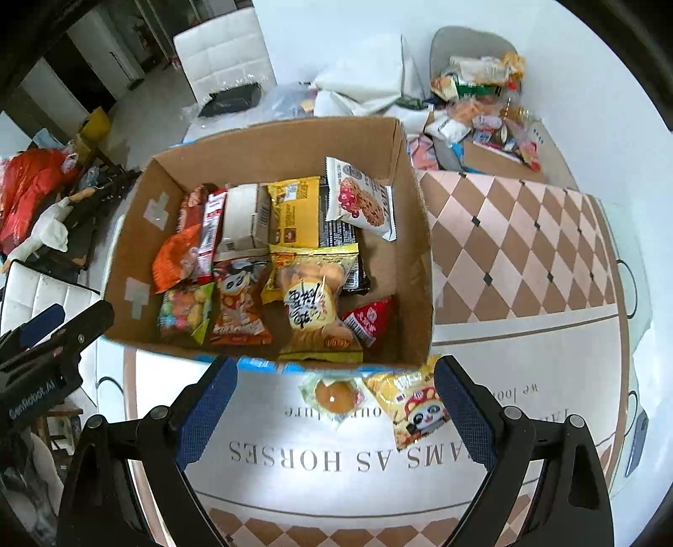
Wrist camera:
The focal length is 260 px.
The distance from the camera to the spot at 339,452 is 9.9 inches.
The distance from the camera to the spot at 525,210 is 12.3 inches.
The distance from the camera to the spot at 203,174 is 12.3 inches.
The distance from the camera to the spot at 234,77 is 31.9 inches.
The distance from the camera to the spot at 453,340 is 10.8 inches.
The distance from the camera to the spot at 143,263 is 10.8 inches.
